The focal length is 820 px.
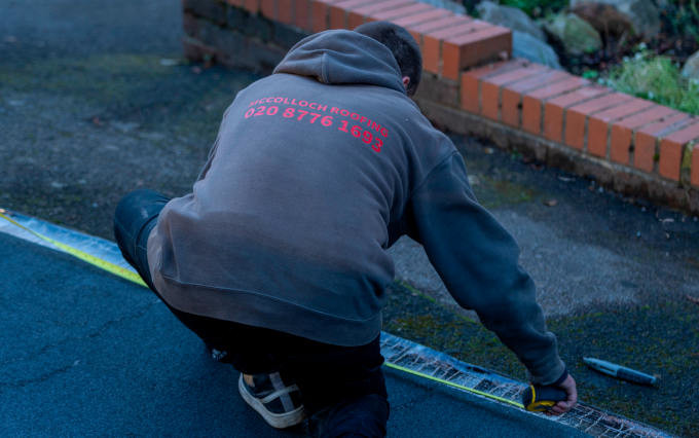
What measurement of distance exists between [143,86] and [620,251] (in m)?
3.11

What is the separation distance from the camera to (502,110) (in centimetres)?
420

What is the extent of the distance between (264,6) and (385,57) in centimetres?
299

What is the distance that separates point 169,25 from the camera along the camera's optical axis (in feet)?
21.3

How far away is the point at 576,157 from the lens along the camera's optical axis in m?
3.98

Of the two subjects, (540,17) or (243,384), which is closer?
(243,384)

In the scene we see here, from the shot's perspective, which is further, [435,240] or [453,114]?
[453,114]

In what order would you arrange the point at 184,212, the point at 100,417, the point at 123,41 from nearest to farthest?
1. the point at 184,212
2. the point at 100,417
3. the point at 123,41

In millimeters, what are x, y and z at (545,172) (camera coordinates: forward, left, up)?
(4070, -970, 232)

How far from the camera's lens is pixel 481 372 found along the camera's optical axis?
2.76 meters

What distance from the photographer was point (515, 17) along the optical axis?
512 centimetres

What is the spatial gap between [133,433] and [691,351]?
1.87 m

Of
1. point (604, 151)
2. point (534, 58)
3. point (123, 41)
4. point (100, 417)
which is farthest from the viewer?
point (123, 41)

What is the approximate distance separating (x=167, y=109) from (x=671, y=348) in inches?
123

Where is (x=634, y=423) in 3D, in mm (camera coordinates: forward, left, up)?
(2518, -874, -625)

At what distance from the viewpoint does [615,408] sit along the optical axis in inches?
103

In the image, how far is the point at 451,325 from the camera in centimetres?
303

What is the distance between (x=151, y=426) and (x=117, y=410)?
5.5 inches

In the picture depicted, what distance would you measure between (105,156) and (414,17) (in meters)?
1.85

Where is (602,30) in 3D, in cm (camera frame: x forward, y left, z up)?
(516, -159, 118)

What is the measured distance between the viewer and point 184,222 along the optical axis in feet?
6.72

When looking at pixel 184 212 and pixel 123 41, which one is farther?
pixel 123 41

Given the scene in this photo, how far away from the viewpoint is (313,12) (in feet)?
15.8
